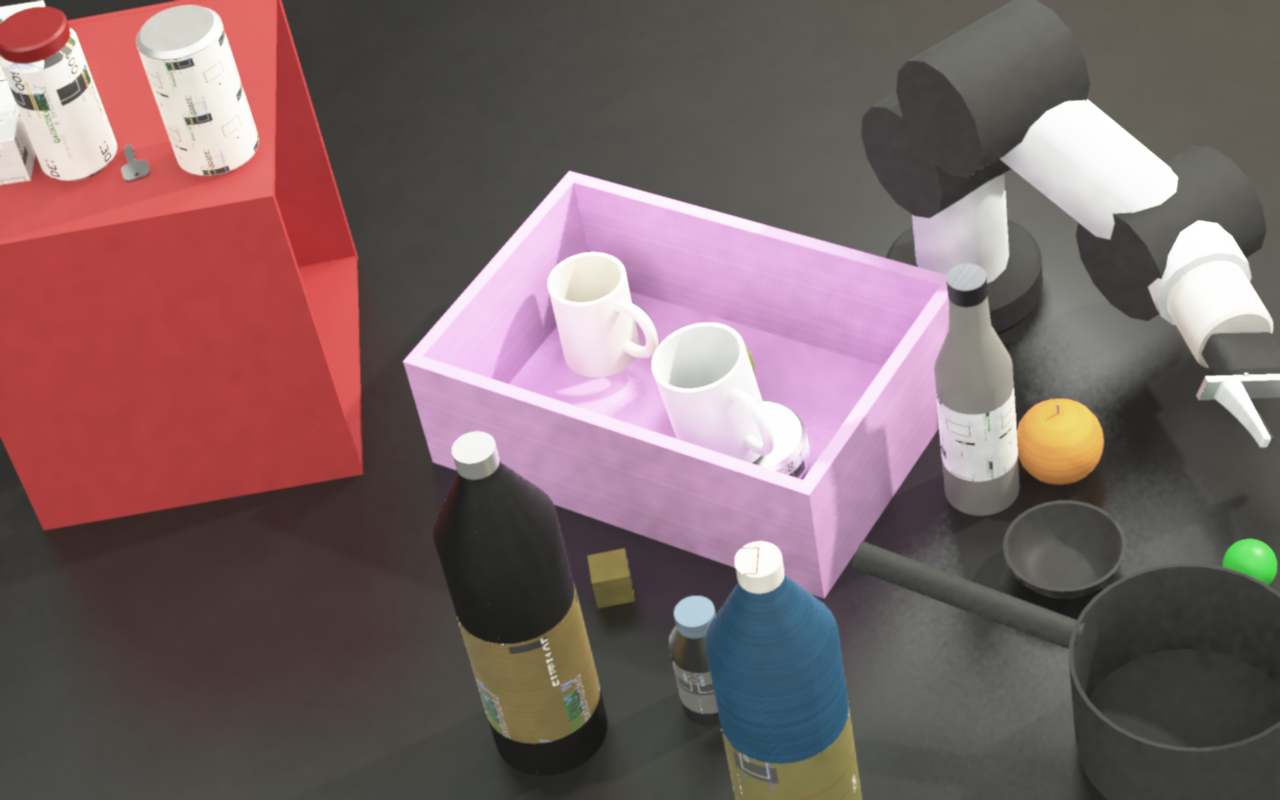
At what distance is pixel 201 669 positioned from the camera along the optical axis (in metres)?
2.009

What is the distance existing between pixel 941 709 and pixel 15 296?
2.589 ft

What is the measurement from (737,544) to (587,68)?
2.309 ft

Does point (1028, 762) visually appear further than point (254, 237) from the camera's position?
No

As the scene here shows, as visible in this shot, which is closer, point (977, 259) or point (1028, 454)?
point (1028, 454)

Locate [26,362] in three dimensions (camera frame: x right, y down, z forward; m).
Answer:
(-0.495, -0.030, 2.017)

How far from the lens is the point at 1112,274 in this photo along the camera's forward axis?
6.701 ft

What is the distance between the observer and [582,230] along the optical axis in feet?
7.307

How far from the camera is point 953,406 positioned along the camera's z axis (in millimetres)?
1927

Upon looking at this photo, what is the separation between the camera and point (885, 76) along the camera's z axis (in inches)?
95.56

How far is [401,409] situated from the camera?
219.2 cm

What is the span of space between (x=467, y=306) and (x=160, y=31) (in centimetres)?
36.1

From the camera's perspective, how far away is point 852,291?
209.2cm

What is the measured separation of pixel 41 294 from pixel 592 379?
0.483m

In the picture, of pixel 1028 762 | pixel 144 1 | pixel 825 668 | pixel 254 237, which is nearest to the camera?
pixel 825 668

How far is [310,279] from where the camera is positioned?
2327mm

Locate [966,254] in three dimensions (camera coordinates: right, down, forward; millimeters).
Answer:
(277, -123, 2117)
